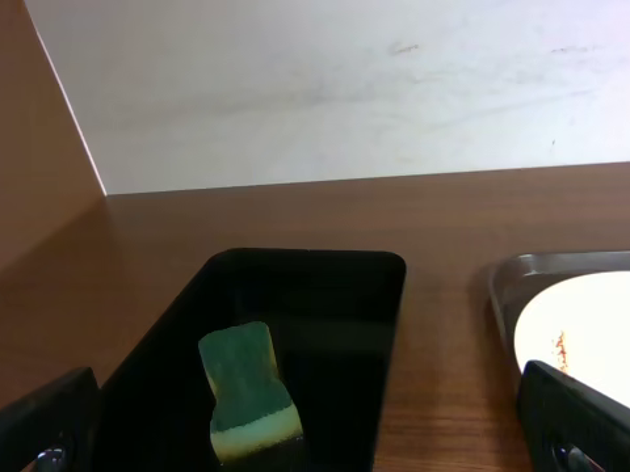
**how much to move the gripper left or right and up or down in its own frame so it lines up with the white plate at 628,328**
Right 22.9 centimeters / down 12.2 centimeters.

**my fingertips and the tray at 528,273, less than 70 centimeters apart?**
Yes.

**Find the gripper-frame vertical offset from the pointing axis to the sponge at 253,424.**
Down 14.2 centimeters.

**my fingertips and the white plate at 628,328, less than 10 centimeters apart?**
No.

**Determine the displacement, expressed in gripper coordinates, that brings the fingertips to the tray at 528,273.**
Right 19.0 centimeters / down 12.2 centimeters / forward 25.2 centimeters.

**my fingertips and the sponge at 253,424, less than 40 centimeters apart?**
Yes.

